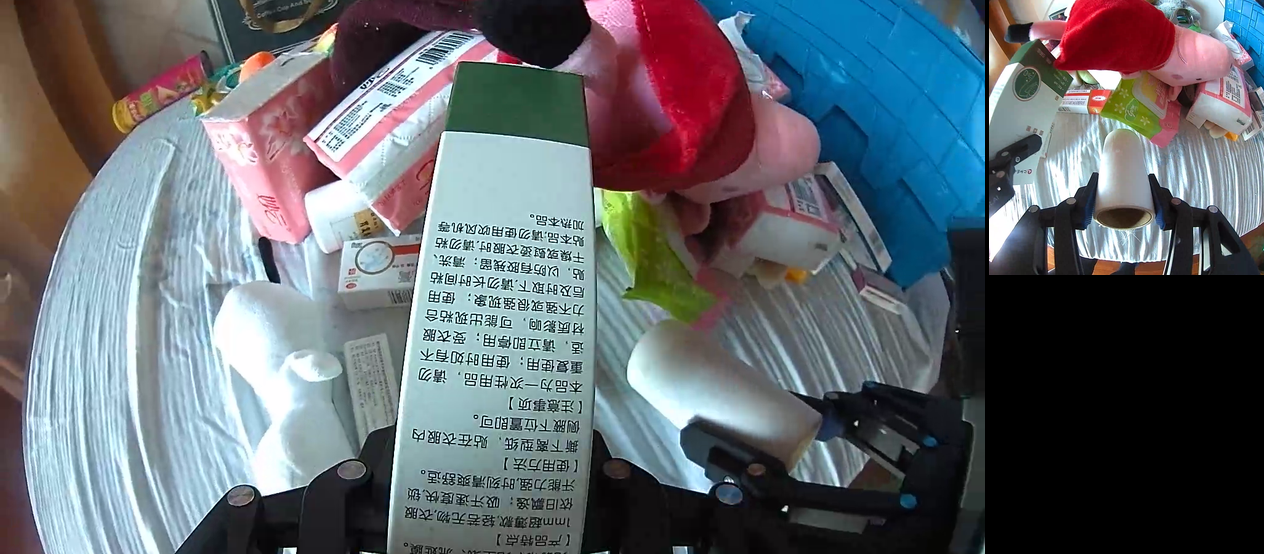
Question: Is the cardboard core located at (1123, 175) further away from the camera than the grey striped cloth located at (1196, 169)? True or false?
Answer: false

Question: Guess how far the spot at (1086, 156) is from the lens. Report lengths in millimeters.
Answer: 167

Question: The spot at (1097, 206) closer than the spot at (1190, 148)? True or false?
Answer: true

Question: Taking the spot at (1098, 212) as the reference, how far behind it is the spot at (1134, 245) in depth, in millimeters?
Answer: 41

Question: More than 50 mm between the camera and the spot at (1055, 210)? True or false?
Answer: true

Question: I need the actual distance from the cardboard core located at (1123, 175) to the spot at (1098, 212), not the on-screen one. Report lengths in millimeters.
Answer: 32

